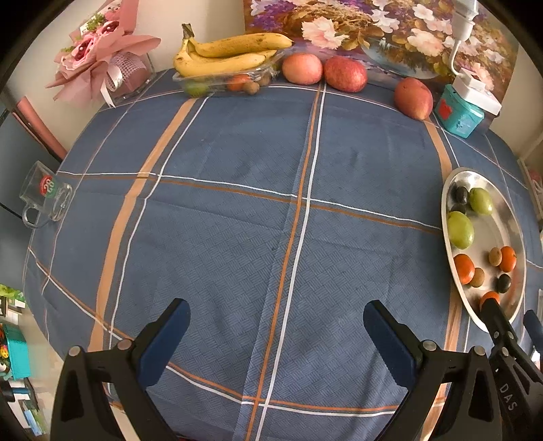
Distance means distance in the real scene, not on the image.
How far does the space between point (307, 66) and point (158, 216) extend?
32.7 cm

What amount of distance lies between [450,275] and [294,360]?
0.664 ft

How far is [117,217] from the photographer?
0.227m

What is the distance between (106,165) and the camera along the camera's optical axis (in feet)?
0.878

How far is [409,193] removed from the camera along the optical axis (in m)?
0.214

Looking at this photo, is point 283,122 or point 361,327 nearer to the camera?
point 361,327

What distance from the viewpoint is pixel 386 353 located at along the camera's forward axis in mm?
75

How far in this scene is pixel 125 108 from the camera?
0.334 m

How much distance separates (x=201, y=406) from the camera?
0.487 feet

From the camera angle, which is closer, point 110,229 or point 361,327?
point 361,327

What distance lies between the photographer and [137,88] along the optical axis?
1.143 feet

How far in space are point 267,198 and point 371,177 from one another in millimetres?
128

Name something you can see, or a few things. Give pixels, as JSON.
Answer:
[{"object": "clear tray", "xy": [223, 79]}, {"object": "bananas", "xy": [223, 54]}]

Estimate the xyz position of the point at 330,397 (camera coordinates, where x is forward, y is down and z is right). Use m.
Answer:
(0.149, 0.151, 0.052)

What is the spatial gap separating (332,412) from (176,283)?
0.206 meters

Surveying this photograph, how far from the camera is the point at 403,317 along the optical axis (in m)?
0.171

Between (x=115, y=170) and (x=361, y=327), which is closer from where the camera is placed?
(x=361, y=327)

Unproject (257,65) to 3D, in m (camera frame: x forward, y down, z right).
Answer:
(0.247, -0.274, -0.028)
